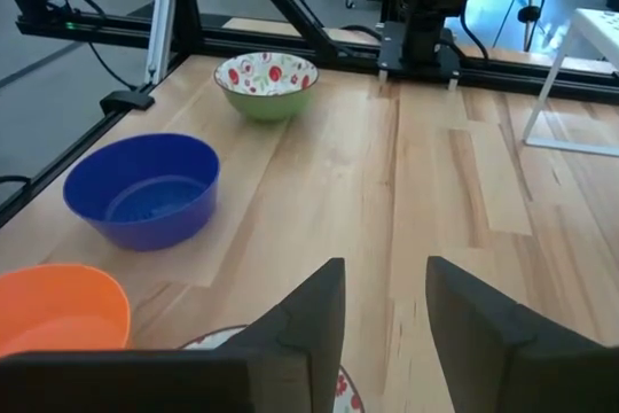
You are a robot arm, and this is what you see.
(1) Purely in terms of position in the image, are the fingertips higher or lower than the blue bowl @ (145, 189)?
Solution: lower
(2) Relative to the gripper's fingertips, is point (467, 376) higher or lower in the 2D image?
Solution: lower
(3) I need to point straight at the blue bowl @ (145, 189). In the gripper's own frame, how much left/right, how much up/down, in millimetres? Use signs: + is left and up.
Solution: [213, -52]
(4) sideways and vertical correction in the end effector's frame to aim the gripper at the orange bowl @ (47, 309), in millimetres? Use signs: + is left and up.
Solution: [218, -95]
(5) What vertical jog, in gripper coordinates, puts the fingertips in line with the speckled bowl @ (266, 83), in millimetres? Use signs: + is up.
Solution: 40
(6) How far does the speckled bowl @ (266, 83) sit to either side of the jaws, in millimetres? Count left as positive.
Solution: 128
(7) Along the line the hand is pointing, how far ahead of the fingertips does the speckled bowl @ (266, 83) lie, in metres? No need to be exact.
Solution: 0.42
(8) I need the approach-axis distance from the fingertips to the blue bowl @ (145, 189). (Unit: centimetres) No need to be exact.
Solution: 25
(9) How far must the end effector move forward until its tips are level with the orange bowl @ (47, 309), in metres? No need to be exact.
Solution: 0.11
